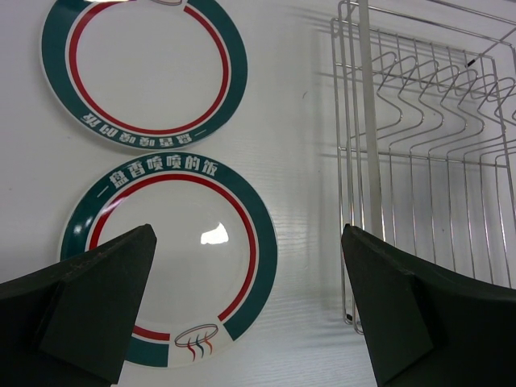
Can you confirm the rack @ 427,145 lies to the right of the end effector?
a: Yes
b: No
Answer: a
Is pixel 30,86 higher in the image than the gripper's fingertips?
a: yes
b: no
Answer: a
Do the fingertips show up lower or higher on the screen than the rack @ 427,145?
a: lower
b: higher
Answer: a
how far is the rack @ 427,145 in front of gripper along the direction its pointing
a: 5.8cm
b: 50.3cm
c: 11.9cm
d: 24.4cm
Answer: d
